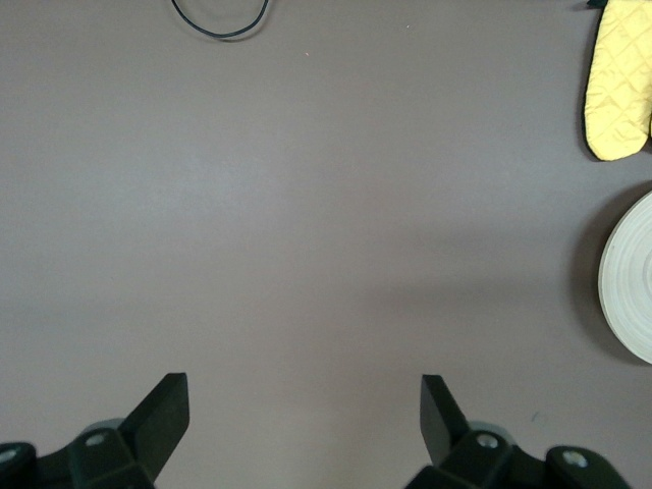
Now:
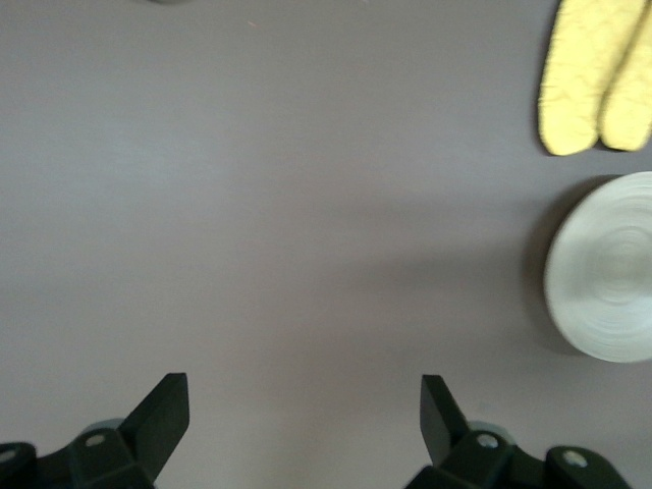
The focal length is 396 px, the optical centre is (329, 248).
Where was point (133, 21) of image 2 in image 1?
[210, 59]
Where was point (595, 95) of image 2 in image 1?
[643, 100]
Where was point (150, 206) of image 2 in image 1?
[219, 216]
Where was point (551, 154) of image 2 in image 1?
[599, 159]
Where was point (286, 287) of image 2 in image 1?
[340, 290]
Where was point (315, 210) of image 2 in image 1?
[366, 217]
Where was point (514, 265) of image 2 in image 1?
[565, 270]
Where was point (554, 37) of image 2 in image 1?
[597, 46]
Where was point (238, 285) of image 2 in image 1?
[296, 288]
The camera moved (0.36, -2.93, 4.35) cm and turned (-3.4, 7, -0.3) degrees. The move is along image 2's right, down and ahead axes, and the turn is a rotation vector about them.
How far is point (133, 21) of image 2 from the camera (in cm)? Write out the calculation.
Same point in image 1: (210, 59)
Lens distortion: small
Corrected for the turn = (210, 59) rotated by (3.4, -7, 0.3) degrees = (151, 19)
Shift in x = 151 − 133 = 18 px
Pixels from centre = 151 − 329 = -178 px
Depth = (focal length × move right − pixels from centre × move ahead) / shift = (396 × 0.36 − (-178) × 4.35) / 18 = (142.56 − (-774.3)) / 18 = 916.86 / 18 = 50.9 cm
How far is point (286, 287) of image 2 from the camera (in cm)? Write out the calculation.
Same point in image 1: (340, 290)
Lens distortion: small
Corrected for the turn = (340, 290) rotated by (3.4, -7, 0.3) degrees = (291, 266)
Shift in y = 266 − 287 = -21 px
Pixels from centre = 266 − 248 = 18 px
Depth = (focal length × move down − pixels from centre × move ahead) / shift = (396 × (-2.93) − 18 × 4.35) / (-21) = (-1160.28 − 78.3) / (-21) = -1238.58 / (-21) = 59.0 cm
